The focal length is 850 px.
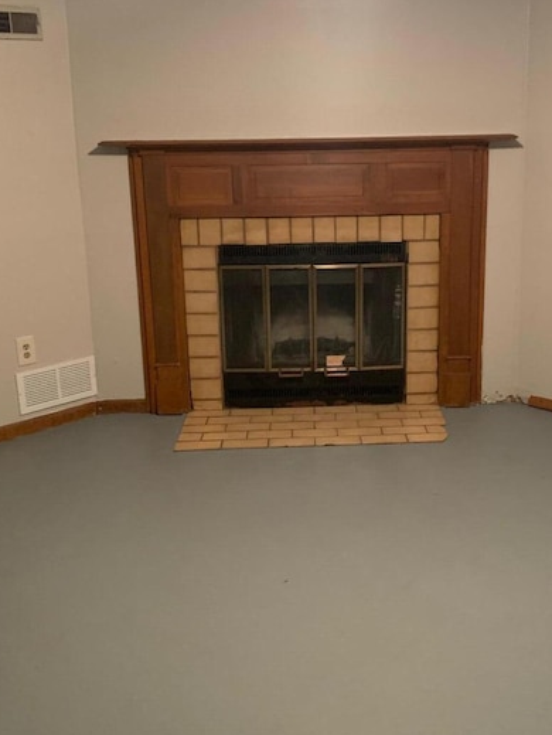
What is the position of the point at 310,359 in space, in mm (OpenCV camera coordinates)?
(175, -43, 4234)

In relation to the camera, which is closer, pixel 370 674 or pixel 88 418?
pixel 370 674

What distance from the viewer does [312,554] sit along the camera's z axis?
113 inches

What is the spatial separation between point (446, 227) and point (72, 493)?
6.83 ft

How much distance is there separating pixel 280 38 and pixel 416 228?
1.07m

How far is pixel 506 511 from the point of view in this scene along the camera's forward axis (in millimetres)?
3089

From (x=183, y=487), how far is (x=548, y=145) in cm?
228

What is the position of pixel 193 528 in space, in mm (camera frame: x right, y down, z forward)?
(-292, 575, 3092)

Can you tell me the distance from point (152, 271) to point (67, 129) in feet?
2.45

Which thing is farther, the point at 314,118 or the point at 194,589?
the point at 314,118

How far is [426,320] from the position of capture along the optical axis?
4177 millimetres

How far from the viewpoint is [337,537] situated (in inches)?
117

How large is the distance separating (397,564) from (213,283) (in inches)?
73.9

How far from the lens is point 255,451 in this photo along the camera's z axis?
381 cm

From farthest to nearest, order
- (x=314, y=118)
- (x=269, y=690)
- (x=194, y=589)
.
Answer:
(x=314, y=118) > (x=194, y=589) > (x=269, y=690)

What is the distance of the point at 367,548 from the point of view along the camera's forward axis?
2.88 meters

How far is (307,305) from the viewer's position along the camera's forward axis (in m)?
4.17

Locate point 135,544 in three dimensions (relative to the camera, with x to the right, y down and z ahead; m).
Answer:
(-0.48, 0.61, 3.00)

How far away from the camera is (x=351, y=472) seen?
3.53m

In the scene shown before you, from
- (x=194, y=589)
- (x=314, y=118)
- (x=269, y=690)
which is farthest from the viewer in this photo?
(x=314, y=118)

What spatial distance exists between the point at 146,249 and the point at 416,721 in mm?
2659

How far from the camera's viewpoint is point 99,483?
139 inches
